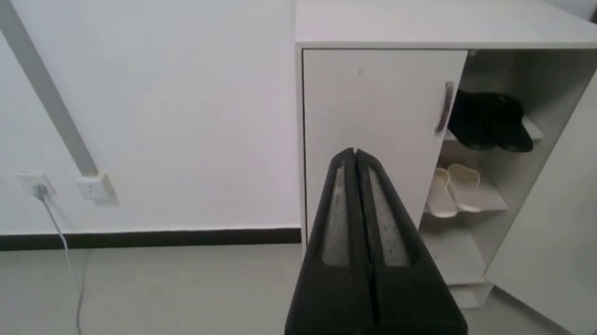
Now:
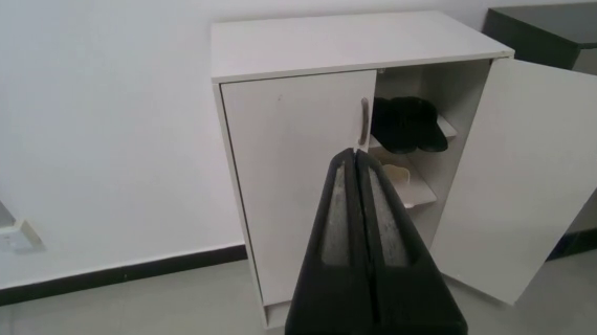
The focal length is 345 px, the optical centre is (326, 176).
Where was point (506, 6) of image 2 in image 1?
out of view
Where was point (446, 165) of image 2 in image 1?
[524, 172]
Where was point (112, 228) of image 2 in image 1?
[177, 192]
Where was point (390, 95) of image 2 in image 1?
[471, 89]
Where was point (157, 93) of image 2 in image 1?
[236, 65]
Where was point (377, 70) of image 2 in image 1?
[468, 51]
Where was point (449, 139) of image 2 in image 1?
[535, 141]
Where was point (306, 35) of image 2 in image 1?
[393, 12]
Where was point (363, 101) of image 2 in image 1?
[448, 84]
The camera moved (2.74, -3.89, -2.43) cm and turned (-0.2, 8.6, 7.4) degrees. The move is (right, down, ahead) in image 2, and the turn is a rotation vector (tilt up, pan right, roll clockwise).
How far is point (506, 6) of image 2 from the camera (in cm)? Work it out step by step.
Match in image 1: out of view, so can't triangulate
Depth ≈ 89.8 cm
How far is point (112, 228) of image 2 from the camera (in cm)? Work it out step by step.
Match in image 1: (177, 192)
Lens distortion: small
Corrected for the turn = (177, 192) rotated by (0.2, -8.6, -7.4) degrees = (115, 216)
Disparity in y = 216 - 228 = -12 px
Pixels from centre = 216 - 176 = 40 px
Depth = (focal length * move down - pixels from centre * move ahead) / disparity = (345 * (-3.89) - 40 * (-2.43)) / (-12) = (-1342.05 - (-97.2)) / (-12) = -1244.85 / (-12) = 103.7 cm
